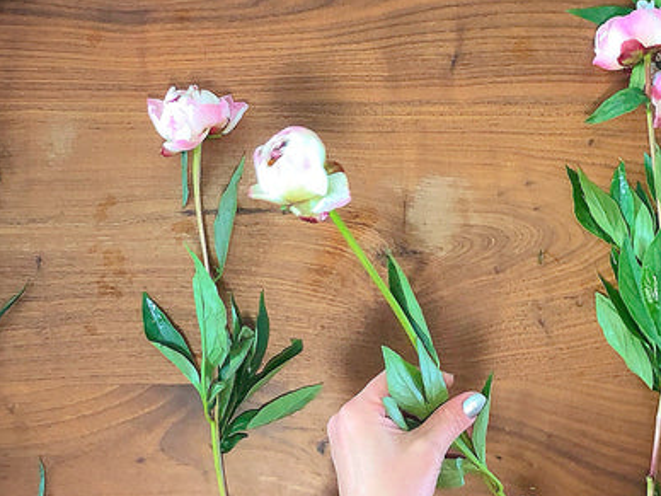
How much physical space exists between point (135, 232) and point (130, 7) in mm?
210

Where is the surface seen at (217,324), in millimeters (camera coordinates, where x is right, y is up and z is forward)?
(-95, -64, 995)

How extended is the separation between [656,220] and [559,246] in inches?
3.6

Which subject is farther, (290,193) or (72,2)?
(72,2)

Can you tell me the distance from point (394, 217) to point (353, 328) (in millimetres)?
106

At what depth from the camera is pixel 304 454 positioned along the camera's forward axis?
3.44 feet

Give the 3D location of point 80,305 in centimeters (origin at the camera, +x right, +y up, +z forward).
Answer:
(-23, -5, 107)

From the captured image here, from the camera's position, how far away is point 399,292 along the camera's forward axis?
0.98 metres

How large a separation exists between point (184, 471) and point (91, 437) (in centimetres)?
9

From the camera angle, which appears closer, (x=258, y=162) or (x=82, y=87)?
(x=258, y=162)

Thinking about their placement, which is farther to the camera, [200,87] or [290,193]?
[200,87]

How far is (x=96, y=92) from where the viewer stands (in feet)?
3.51

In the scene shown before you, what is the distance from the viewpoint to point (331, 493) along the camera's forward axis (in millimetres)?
1046

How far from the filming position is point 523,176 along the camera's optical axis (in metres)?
1.04

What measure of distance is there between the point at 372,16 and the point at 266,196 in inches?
9.8

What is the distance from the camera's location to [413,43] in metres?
1.05

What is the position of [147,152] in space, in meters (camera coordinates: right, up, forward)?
(-0.17, 0.09, 1.07)

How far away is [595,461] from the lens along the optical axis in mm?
1036

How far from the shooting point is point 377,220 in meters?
1.05

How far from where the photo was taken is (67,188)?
1071mm

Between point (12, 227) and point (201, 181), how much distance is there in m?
0.18
